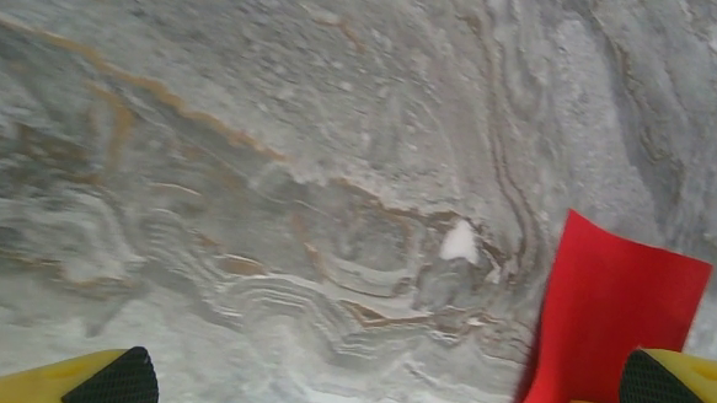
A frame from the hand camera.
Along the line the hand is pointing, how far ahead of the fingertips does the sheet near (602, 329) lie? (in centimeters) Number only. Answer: 14.5
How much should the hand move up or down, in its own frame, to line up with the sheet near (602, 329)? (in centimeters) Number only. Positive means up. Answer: -11.5
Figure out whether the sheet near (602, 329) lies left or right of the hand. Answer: right
